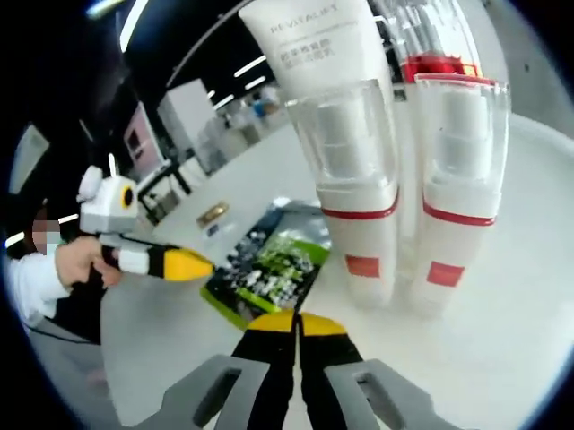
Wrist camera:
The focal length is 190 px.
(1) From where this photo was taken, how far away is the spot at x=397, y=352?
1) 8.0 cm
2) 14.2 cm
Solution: 1) 8.0 cm
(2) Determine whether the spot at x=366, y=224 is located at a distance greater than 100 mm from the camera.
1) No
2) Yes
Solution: 1) No
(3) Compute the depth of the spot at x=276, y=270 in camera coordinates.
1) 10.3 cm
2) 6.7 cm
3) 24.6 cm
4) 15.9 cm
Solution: 4) 15.9 cm
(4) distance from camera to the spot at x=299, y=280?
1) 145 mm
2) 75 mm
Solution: 1) 145 mm
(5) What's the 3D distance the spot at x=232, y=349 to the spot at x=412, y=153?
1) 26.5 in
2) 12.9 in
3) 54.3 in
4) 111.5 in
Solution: 2) 12.9 in
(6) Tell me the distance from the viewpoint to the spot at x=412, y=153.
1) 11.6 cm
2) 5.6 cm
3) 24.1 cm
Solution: 3) 24.1 cm
